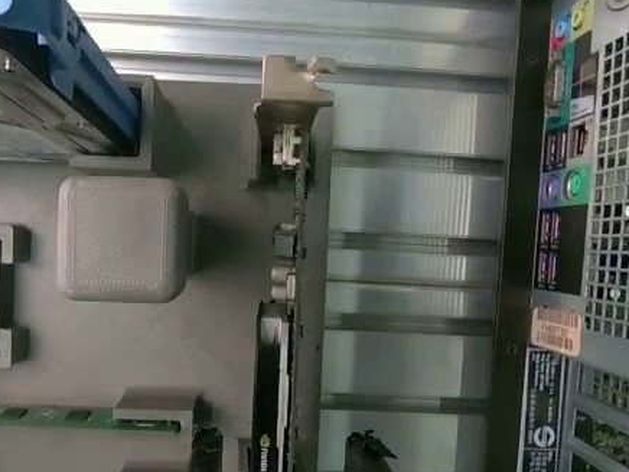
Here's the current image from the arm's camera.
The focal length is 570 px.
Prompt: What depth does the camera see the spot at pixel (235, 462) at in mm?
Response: Approximately 264mm.

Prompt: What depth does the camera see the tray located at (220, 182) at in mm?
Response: Approximately 268mm.

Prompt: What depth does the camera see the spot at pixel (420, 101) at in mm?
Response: Approximately 285mm.

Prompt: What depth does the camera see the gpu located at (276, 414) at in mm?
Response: Approximately 194mm.

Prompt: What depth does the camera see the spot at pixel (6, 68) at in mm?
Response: Approximately 123mm.

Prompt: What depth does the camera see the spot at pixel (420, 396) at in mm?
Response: Approximately 281mm.

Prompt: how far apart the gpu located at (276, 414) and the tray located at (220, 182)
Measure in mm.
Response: Approximately 118mm.

